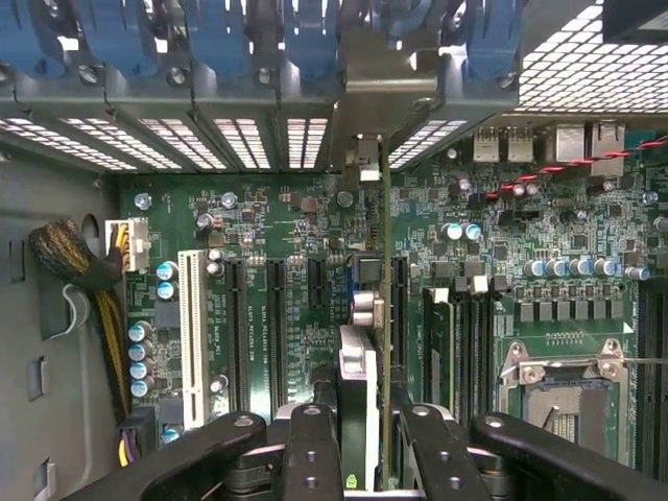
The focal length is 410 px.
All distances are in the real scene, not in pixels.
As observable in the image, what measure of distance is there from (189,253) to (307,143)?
0.08 metres

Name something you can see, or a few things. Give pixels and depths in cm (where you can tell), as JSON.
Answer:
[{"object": "processor socket", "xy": [558, 386], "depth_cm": 22.3}, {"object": "green motherboard", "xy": [292, 230], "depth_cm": 20.9}, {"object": "gpu", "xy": [360, 365]}]

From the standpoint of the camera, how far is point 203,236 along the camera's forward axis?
0.21 meters

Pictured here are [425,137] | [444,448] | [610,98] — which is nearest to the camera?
[444,448]

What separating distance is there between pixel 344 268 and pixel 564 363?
128 mm

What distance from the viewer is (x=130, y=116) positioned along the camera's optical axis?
0.11 meters

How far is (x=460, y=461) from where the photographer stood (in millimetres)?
85

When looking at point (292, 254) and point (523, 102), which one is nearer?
point (523, 102)

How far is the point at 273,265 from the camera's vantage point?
0.20 metres

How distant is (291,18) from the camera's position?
0.277 feet

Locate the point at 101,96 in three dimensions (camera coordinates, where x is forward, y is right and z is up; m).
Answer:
(0.097, -0.055, 0.038)

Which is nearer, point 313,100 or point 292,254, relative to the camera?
point 313,100

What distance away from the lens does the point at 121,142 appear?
0.452ft

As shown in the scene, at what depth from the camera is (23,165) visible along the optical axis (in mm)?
139

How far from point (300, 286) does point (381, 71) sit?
0.13m

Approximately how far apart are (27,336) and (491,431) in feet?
0.49

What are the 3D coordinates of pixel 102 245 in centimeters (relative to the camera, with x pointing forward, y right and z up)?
(19.3, -10.9, 0.5)

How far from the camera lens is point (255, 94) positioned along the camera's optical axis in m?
0.10
